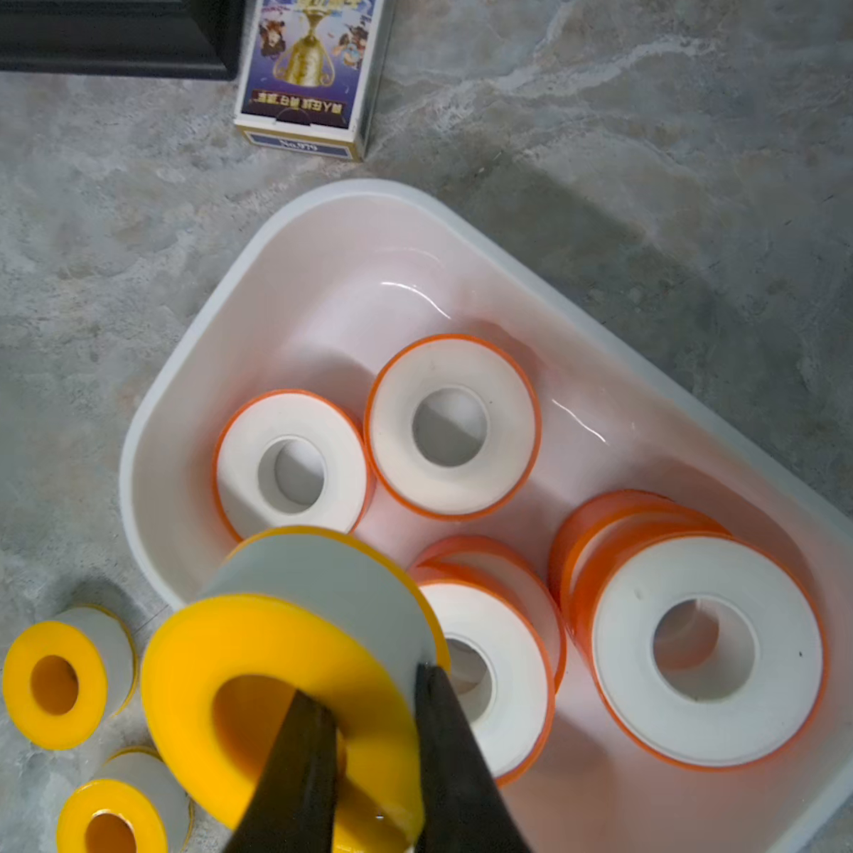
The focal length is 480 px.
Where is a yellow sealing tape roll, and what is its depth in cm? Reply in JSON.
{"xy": [310, 614], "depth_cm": 7.0}
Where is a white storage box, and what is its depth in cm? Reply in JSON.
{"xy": [362, 271], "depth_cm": 21.9}
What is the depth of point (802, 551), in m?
0.158
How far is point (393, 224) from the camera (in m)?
0.178
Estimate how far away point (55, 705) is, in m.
0.238
